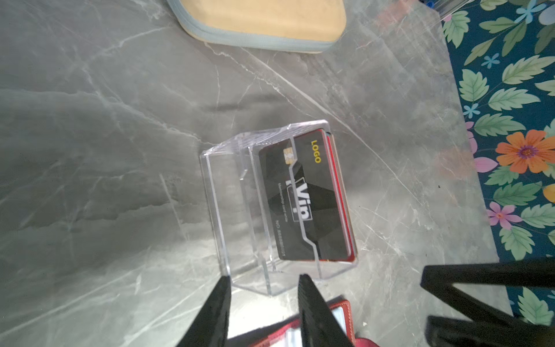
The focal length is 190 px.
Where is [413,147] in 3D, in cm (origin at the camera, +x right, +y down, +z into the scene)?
(25.2, -4.4, 33.7)

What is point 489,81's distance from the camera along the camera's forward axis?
45.3cm

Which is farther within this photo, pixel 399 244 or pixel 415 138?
pixel 415 138

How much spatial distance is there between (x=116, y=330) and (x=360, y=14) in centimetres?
47.3

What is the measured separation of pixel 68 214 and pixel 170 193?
0.060m

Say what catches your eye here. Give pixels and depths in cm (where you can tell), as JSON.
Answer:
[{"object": "clear acrylic stand", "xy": [228, 210]}, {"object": "credit cards", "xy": [306, 204], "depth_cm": 14.6}]

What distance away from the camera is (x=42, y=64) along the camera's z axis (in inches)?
5.08

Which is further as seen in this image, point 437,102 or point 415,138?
point 437,102

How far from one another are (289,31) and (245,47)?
0.159ft

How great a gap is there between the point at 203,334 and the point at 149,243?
105 millimetres

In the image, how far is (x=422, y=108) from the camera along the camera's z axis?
0.376 meters

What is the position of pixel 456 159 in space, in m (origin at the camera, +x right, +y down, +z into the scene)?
(0.402, -0.030, 0.413)

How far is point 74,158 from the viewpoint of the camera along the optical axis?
13.0 centimetres

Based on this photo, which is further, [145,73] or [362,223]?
[362,223]

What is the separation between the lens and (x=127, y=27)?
15.6 cm

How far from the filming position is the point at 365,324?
22.3 cm

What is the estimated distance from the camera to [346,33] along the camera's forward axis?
296 millimetres

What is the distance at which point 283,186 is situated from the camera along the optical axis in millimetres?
158
